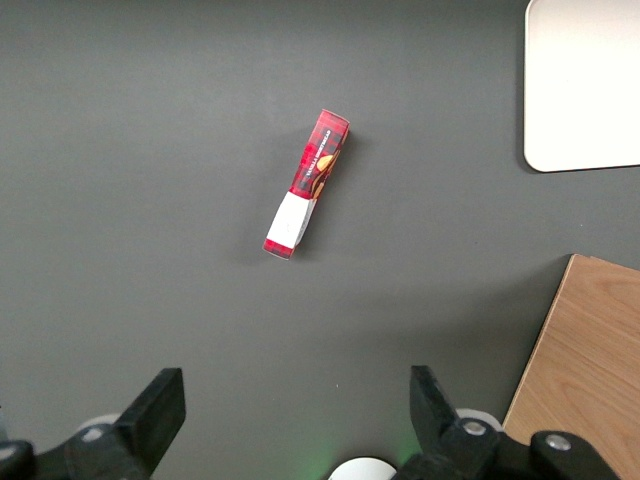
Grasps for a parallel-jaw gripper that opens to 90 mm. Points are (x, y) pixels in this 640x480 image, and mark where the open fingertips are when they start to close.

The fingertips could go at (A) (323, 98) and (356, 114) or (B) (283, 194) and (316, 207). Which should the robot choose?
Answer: B

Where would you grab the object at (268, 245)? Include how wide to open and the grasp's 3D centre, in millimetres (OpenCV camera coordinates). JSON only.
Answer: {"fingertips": [[288, 178], [324, 195]], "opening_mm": 62, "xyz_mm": [-25, -91, 601]}

